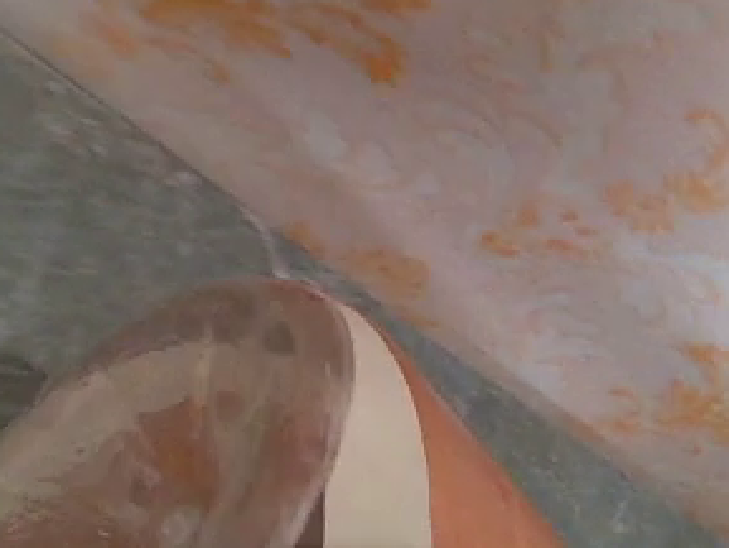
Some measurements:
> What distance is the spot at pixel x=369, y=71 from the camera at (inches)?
5.7 inches
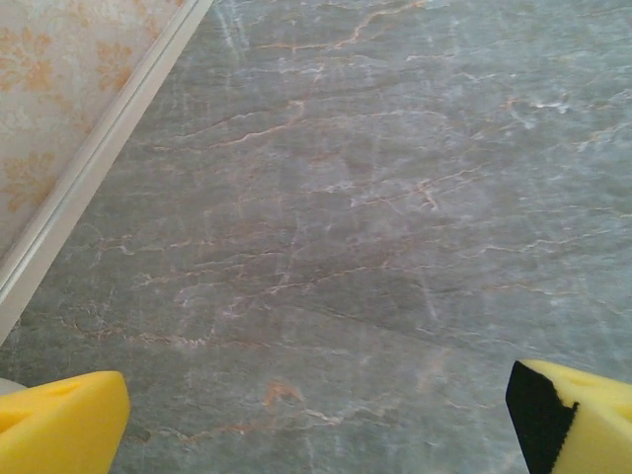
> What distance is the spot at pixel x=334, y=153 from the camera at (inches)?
10.2 inches
